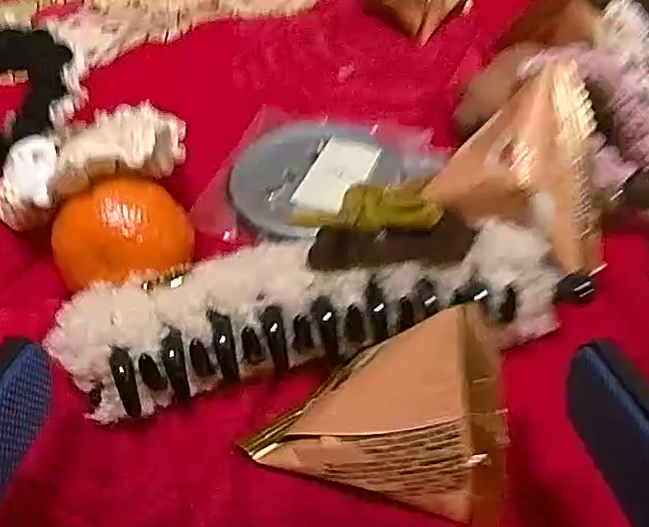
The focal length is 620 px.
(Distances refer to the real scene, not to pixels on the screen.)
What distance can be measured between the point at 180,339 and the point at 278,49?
0.551ft

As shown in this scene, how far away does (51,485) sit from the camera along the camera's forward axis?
5.08 inches

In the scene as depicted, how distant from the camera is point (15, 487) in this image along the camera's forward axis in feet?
0.418

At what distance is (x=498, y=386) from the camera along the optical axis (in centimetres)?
12.4

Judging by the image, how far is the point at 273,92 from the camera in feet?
0.773

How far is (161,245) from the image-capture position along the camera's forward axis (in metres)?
0.157

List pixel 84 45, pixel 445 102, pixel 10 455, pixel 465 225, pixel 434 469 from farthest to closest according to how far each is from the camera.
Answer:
pixel 84 45, pixel 445 102, pixel 465 225, pixel 434 469, pixel 10 455

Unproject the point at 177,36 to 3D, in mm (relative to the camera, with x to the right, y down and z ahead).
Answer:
(-70, -106, 268)

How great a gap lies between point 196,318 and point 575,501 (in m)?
0.100

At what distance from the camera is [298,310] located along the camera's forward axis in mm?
141

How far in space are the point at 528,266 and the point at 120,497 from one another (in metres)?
0.112

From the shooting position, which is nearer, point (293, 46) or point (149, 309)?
point (149, 309)

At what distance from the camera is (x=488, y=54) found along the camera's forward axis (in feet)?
0.861

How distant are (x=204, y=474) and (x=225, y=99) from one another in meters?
0.150

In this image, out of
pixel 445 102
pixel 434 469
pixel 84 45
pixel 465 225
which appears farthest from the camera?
pixel 84 45

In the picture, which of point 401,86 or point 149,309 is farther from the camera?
point 401,86

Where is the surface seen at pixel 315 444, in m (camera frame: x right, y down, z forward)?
(-0.002, 0.040, 0.130)

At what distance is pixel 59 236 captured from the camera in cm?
15.5

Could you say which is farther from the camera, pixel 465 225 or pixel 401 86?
pixel 401 86

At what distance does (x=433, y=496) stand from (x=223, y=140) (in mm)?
143

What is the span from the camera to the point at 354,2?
29.7 centimetres

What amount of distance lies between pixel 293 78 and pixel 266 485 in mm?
168

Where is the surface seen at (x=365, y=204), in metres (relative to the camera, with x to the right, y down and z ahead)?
(0.010, -0.014, 0.146)
